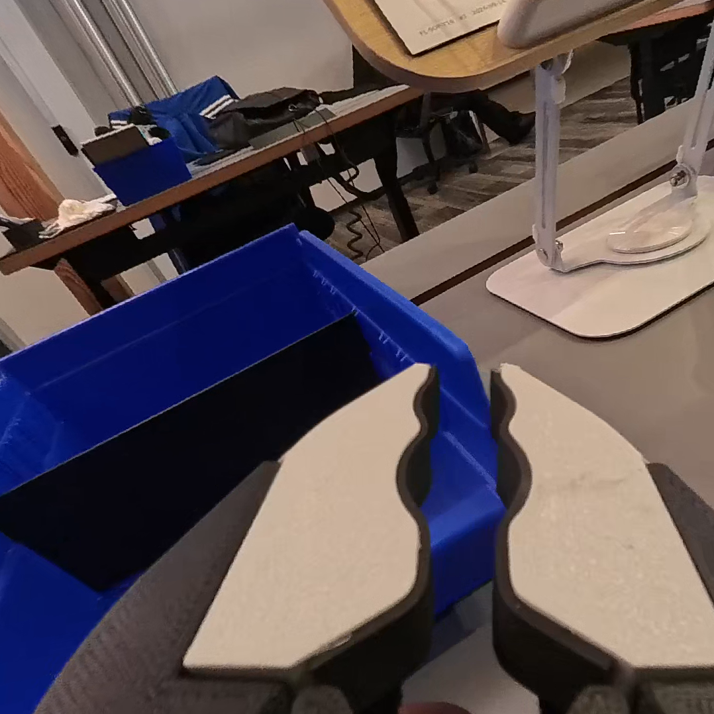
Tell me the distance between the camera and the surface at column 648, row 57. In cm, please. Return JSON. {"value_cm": 221.1}
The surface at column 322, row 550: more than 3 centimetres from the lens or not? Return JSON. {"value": true}
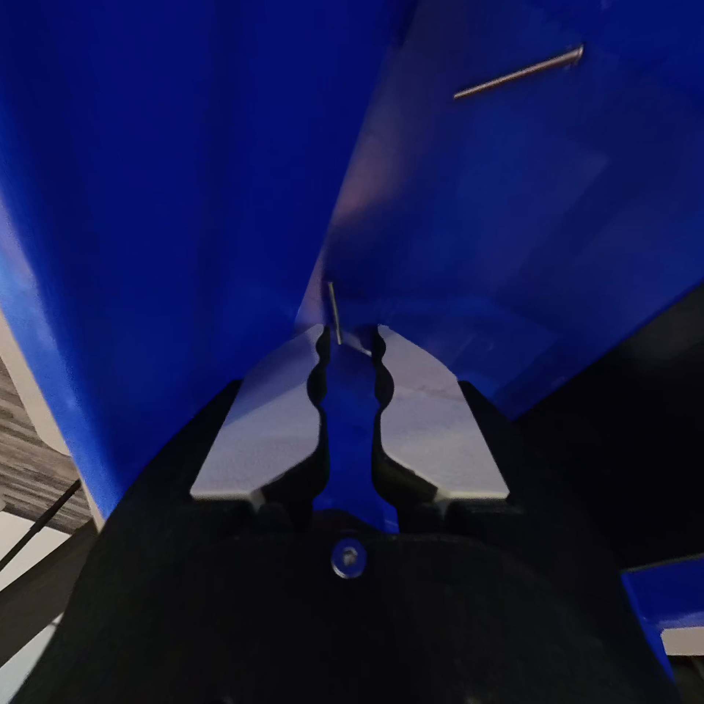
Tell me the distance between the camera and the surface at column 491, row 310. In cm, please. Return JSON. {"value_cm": 13.0}
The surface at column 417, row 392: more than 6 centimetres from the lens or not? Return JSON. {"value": true}
